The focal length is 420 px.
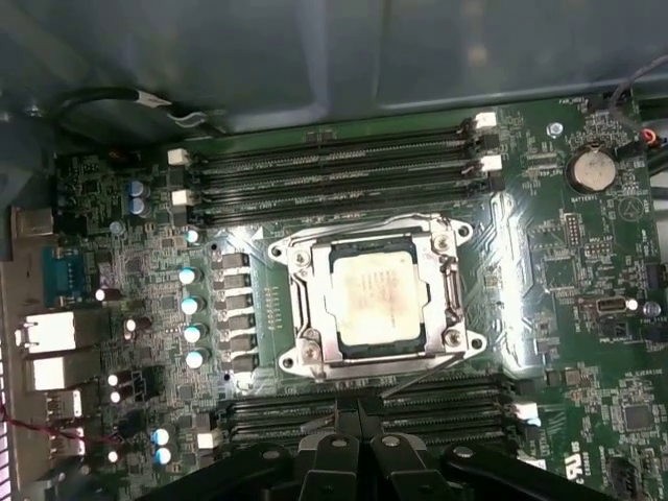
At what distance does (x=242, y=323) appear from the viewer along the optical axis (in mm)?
203

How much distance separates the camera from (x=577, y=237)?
0.675 feet

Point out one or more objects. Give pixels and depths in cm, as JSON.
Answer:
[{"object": "silvery cpu cover", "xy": [439, 292], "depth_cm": 20.0}]

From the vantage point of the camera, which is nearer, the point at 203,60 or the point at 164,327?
the point at 203,60

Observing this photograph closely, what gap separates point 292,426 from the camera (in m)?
0.204

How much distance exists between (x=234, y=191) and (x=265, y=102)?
46 millimetres

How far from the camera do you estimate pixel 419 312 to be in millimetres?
200

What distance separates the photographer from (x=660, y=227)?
0.219 meters

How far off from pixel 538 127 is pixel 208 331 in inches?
7.75

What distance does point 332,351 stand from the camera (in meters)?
0.201

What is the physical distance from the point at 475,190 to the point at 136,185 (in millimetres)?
167

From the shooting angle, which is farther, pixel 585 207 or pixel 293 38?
pixel 585 207

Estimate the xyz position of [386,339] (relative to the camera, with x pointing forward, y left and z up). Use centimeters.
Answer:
(19.9, -2.6, -4.1)

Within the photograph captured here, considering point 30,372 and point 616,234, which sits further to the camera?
point 616,234

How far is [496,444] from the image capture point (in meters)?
0.197

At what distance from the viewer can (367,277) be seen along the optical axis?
0.200 metres

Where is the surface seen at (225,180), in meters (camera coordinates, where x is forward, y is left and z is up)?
(0.210, 0.054, 0.038)

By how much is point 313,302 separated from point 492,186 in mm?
100
